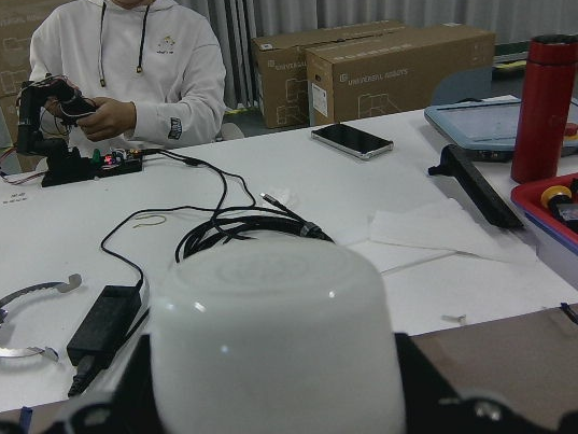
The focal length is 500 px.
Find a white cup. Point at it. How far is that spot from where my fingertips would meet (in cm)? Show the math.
Where the fingertips would meet: pixel (272, 355), depth ≈ 16.0 cm
White cup: pixel (272, 336), depth ≈ 10.5 cm
Ahead = object depth - fingertip depth = 10.5 - 16.0 = -5.5 cm
Right of the fingertips ≈ -0.4 cm
Down from the fingertips ≈ -2.4 cm
Total distance = √(ahead² + right² + down²) = √((-5.5)² + (-0.4)² + (-2.4)²) = 6.0 cm
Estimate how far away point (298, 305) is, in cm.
10.9
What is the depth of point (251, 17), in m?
3.119
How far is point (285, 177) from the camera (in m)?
0.902
